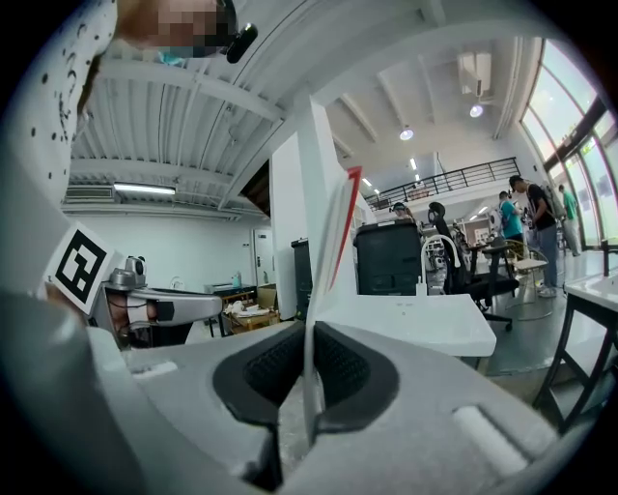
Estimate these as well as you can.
**Quick one: the spot at pixel (420, 170) nearer the lens than the spot at pixel (296, 327)?**
Nope

**Roughly how far is the spot at pixel (296, 327) from the spot at pixel (303, 349) in the actual scene in inches? Number only.**
0.8

**What's the distance from my viewpoint to the spot at pixel (315, 329) in inches? Number only.**
3.8

**Determine whether the spot at pixel (284, 193) is located at a distance greater than 30 in from the camera.**
Yep

**When you look at this picture and think about how far things are from the camera, which would you say is nearer, the spot at pixel (303, 349) or the spot at pixel (345, 305)?**
spot at pixel (303, 349)

**Please determine how far apart the spot at pixel (284, 193) and the spot at pixel (345, 305) are. In inches, please. Number only.**
61.2

**How far does the camera sit from the spot at pixel (309, 194) in inches? Number only.**
39.0

**how far away is the spot at pixel (309, 194) from the spot at pixel (420, 170)
In inches, please. Number only.**
237.5

